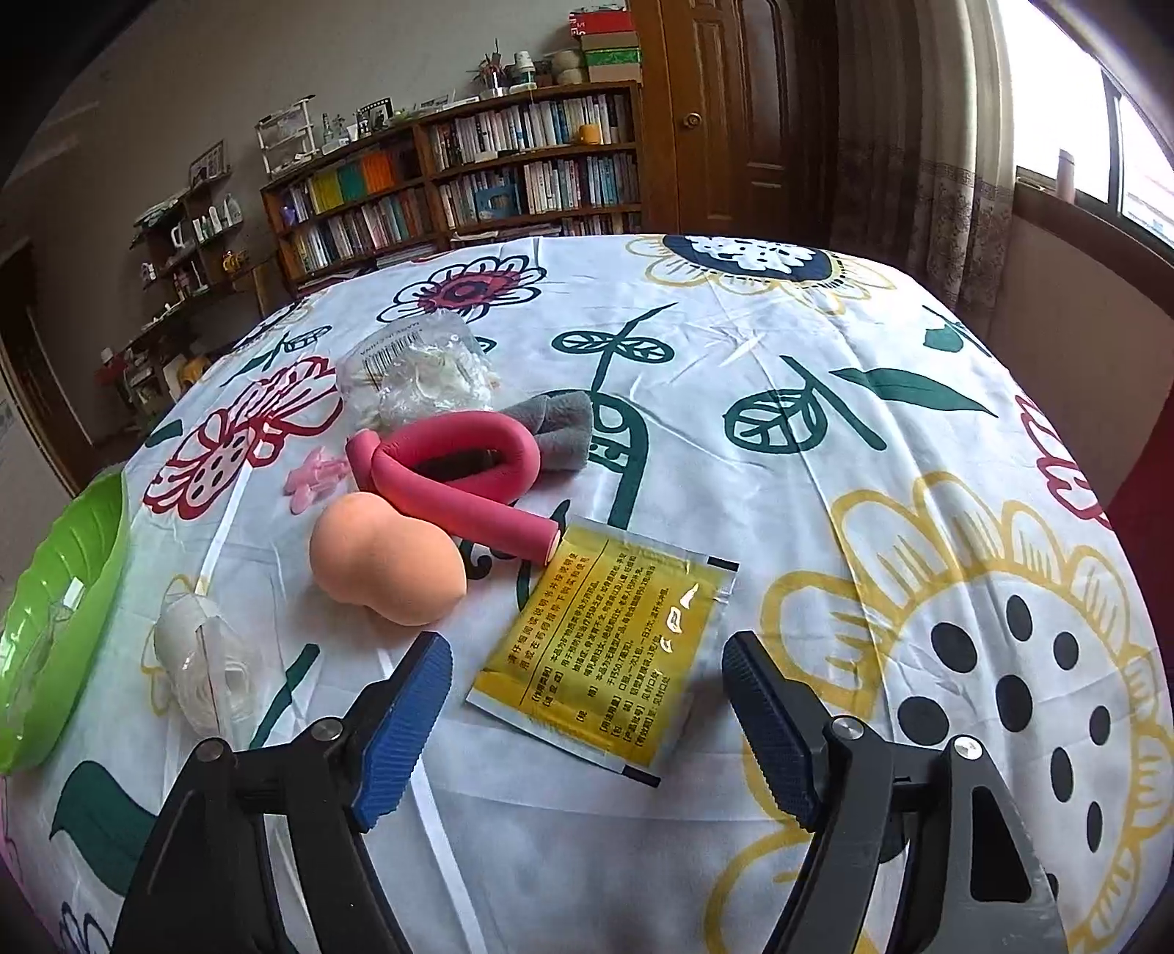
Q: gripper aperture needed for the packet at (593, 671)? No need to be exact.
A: 6 cm
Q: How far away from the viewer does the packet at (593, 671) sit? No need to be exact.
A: I'd estimate 12 cm.
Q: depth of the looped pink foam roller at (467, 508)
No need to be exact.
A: The looped pink foam roller at (467, 508) sits about 14 cm away.
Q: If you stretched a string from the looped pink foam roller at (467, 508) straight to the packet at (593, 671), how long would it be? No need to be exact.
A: About 6 cm apart.
